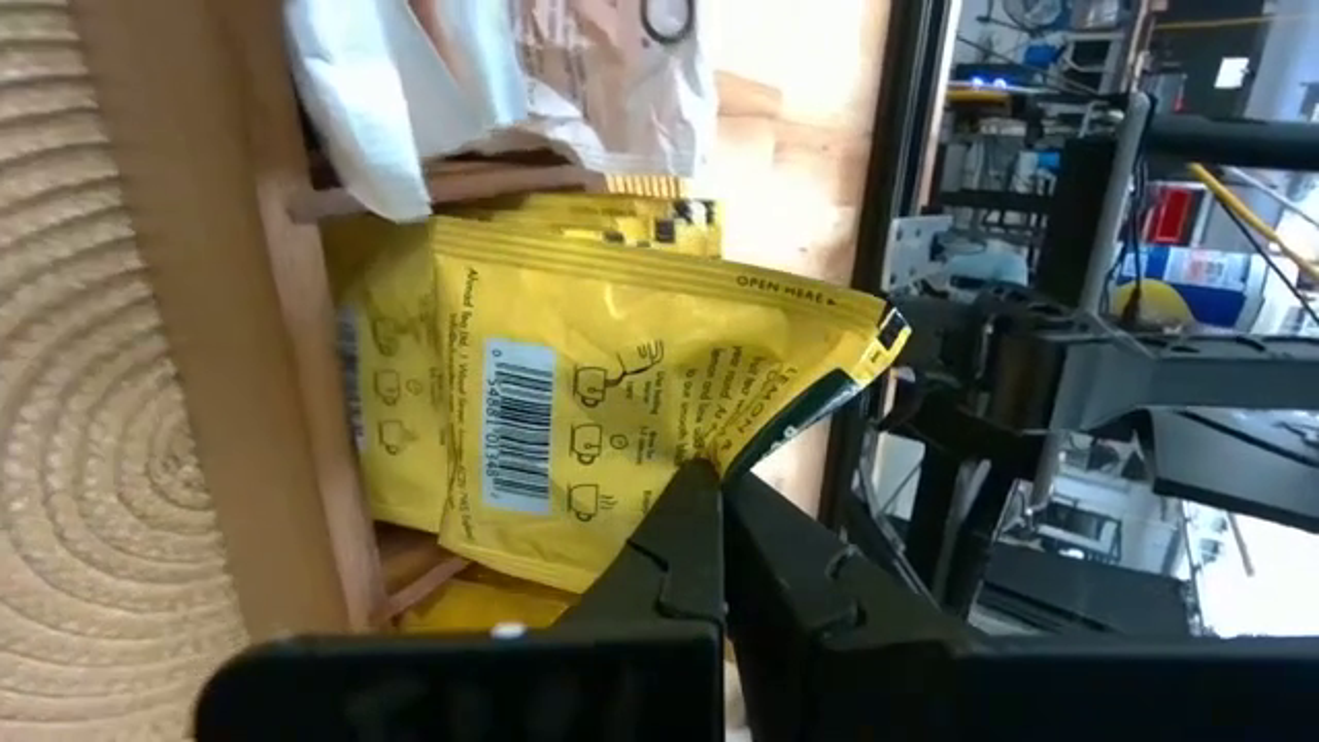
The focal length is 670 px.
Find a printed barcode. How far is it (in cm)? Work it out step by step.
Pixel: (520, 361)
Edges: (483, 425), (551, 428)
Apparent span = √((551 − 483)² + (428 − 425)²) = 68 px
Physical span ≈ 1.2 cm
Depth = focal length × physical span / apparent span = 670 × 1.2 / 68 = 11.8 cm
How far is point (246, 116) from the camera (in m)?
0.090
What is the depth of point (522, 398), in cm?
11.1
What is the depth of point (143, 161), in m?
0.110
